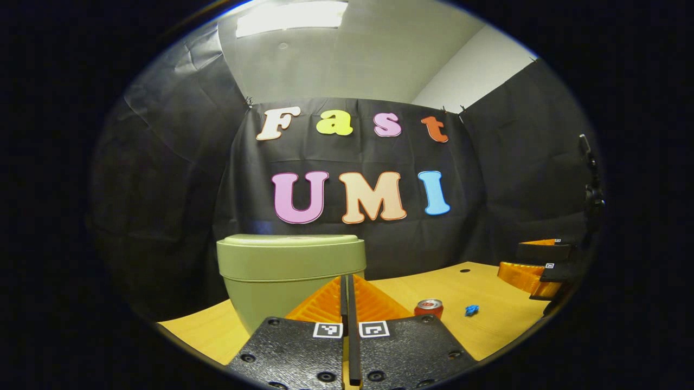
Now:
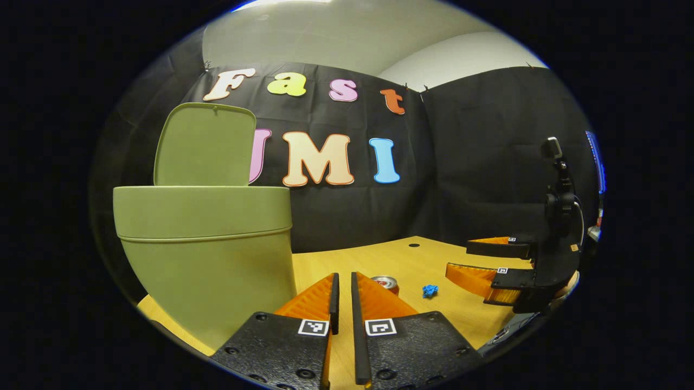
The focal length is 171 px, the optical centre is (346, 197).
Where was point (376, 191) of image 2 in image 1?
[428, 223]
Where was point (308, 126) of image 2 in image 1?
[360, 166]
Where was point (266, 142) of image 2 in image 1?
[324, 183]
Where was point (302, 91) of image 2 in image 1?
[350, 129]
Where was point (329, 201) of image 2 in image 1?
[384, 235]
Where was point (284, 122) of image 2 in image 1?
[338, 163]
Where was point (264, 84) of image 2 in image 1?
[313, 124]
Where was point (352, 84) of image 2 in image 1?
[394, 117]
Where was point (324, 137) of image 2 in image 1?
[376, 175]
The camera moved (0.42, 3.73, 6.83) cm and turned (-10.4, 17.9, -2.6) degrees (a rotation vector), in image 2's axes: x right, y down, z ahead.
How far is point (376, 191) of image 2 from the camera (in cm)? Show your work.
In image 1: (428, 223)
Lens distortion: too large to triangulate
Depth ≈ 85.2 cm
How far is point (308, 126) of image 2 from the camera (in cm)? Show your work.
In image 1: (360, 166)
Lens distortion: too large to triangulate
Depth ≈ 75.6 cm
